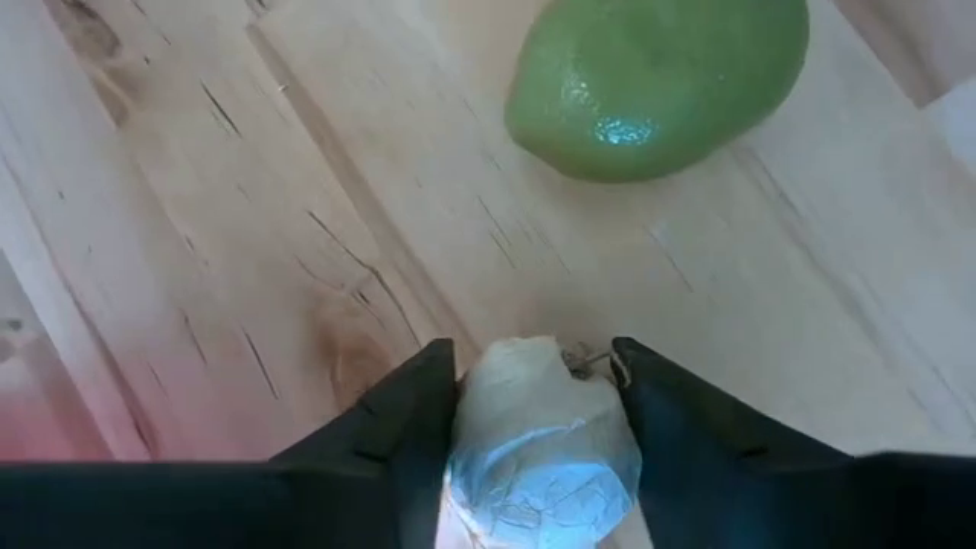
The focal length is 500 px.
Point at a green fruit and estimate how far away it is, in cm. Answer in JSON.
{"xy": [651, 77], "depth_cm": 8.5}
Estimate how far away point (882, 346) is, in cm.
11.6
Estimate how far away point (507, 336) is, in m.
0.122
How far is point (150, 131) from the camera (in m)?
0.134
